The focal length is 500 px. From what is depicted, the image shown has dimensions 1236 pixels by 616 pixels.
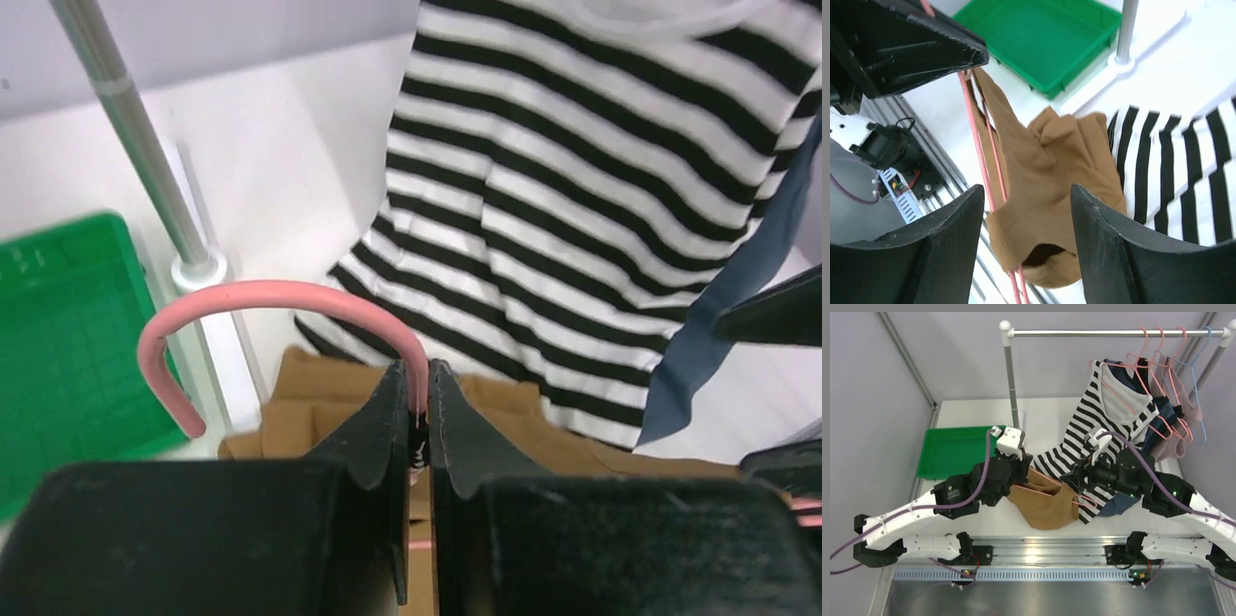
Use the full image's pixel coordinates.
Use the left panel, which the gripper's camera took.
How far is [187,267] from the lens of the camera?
48.6 centimetres

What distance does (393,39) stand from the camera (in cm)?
73.6

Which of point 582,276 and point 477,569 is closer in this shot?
point 477,569

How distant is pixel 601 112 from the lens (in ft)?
1.37

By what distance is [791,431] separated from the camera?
53.6cm

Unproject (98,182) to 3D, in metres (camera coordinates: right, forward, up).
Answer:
(-0.366, 0.568, 0.146)

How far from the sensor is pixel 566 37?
0.40 meters

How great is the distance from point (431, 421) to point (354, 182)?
548 mm

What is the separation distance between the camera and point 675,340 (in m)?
0.49

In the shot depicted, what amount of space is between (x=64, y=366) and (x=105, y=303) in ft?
0.23

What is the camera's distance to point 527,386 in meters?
0.46

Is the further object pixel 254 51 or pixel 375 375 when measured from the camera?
pixel 254 51

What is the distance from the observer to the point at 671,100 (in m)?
0.38

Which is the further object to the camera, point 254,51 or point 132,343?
point 254,51

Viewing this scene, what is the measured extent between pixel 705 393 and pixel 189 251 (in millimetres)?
551

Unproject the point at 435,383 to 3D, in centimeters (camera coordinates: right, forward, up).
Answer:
(0.4, 12.1, -1.8)

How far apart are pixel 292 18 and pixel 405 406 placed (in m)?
0.69

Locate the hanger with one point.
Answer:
(276, 293)
